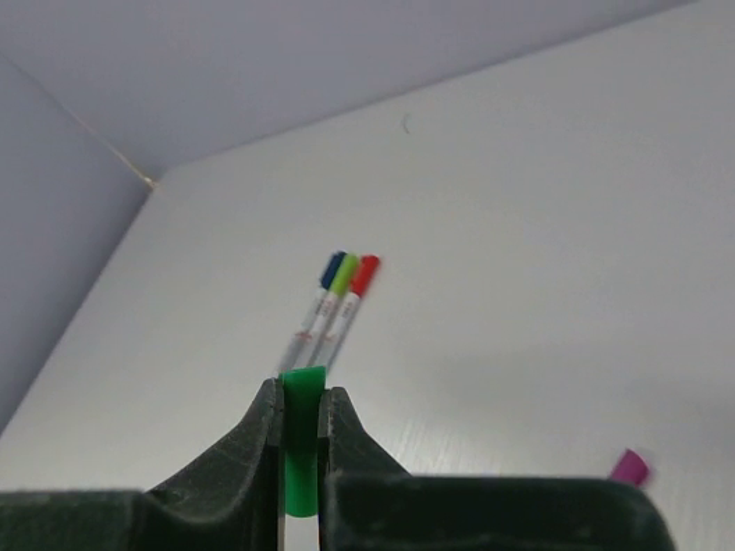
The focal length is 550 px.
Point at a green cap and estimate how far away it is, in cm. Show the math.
Position in the image: (348, 265)
Endpoints: (336, 292), (354, 255)
Apparent size = sqrt((354 - 336)^2 + (292 - 255)^2) = 41 px
Real size: about 3.8 cm
Distance = focal length * real size / apparent size = 550 * 3.8 / 41 = 51.0 cm
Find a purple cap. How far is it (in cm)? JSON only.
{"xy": [634, 465], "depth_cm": 27.8}
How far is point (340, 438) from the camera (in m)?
0.101
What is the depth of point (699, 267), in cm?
32.3
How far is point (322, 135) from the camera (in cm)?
66.5
